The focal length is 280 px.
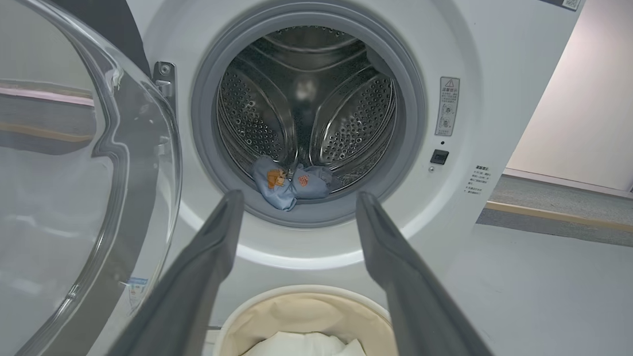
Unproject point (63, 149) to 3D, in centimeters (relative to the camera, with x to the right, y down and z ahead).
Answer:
(-22.4, -2.5, 23.7)

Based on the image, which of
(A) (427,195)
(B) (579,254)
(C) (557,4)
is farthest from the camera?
(B) (579,254)

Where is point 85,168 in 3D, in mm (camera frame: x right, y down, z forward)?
(-220, -9, 257)

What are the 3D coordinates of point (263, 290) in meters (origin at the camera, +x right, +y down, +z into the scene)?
(-0.100, 0.214, 0.539)

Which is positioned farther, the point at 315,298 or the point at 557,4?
the point at 315,298

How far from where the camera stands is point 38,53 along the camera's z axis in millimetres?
188

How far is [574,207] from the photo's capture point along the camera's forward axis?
1246 mm

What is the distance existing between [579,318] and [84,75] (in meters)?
1.275

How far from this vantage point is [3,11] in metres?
0.159

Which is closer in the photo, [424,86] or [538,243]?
[424,86]

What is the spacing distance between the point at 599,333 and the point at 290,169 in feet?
3.354

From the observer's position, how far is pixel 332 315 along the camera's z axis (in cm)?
53.8

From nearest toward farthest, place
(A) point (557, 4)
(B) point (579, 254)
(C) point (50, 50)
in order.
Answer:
(C) point (50, 50)
(A) point (557, 4)
(B) point (579, 254)

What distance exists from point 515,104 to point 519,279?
838 millimetres

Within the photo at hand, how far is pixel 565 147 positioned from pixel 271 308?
167.8 cm

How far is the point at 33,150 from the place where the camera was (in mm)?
218

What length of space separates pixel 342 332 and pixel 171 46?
1.857ft

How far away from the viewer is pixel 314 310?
1.729ft

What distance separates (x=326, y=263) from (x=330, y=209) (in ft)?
0.342

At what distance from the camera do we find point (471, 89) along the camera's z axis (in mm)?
373

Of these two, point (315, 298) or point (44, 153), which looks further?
point (315, 298)

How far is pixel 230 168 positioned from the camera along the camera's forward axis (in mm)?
466

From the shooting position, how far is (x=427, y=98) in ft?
1.270
